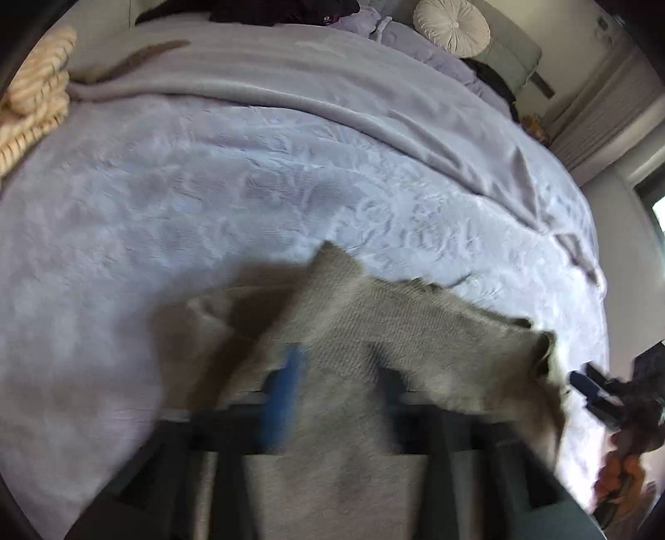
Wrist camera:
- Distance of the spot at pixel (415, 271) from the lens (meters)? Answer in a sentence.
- The distance from the camera to the spot at pixel (415, 271) is 0.218 m.
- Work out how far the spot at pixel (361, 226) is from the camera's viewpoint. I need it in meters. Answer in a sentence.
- By my estimate, the spot at pixel (361, 226) is 0.215 m from the camera.
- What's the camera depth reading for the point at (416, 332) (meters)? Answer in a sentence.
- The camera is separated from the point at (416, 332) by 0.190 m.
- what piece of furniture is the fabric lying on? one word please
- bed
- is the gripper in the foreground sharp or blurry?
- blurry
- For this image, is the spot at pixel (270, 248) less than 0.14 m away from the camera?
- No.
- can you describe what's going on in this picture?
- a gripper with dark jaws is held over a greyish-brown piece of cloth on a bed with a pale, patterned cover. a round pleated cushion sits at the far end, and a hand holding a dark device shows at the right edge. there's also a bundle of thick cream-coloured rope or knit at the left.
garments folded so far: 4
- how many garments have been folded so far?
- 4 garments have been folded so far.
